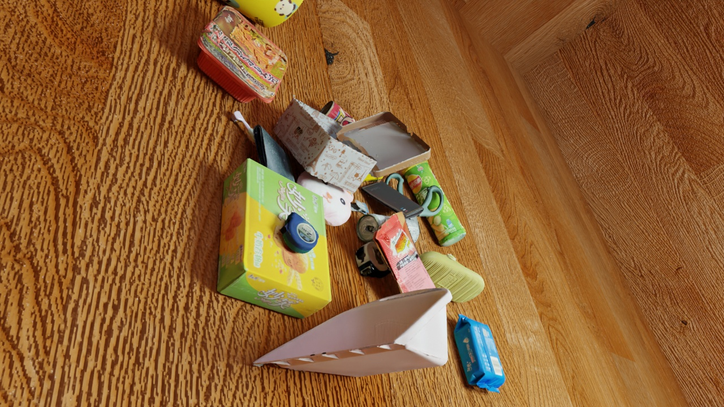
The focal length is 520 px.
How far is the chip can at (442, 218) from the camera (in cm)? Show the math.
Edge pixels: (414, 165), (455, 243)
True size across the line of sight ≈ 21.7 cm
Size in the image = √((455 - 414)² + (243 - 165)²) = 88 px
Depth = focal length × true size / size in the image = 520 × 21.7 / 88 = 128.2 cm
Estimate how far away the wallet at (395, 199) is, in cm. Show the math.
Edge pixels: (369, 184), (418, 215)
True size across the line of sight ≈ 12.8 cm
Size in the image = √((418 - 369)² + (215 - 184)²) = 58 px
Depth = focal length × true size / size in the image = 520 × 12.8 / 58 = 114.8 cm
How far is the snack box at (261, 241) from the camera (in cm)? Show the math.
Edge pixels: (274, 172), (275, 311)
True size across the line of sight ≈ 21.3 cm
Size in the image = √((275 - 274)² + (311 - 172)²) = 139 px
Depth = focal length × true size / size in the image = 520 × 21.3 / 139 = 79.7 cm
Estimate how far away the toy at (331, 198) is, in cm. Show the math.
Edge pixels: (296, 182), (351, 207)
True size across the line of sight ≈ 11.5 cm
Size in the image = √((351 - 296)² + (207 - 182)²) = 60 px
Depth = focal length × true size / size in the image = 520 × 11.5 / 60 = 99.7 cm
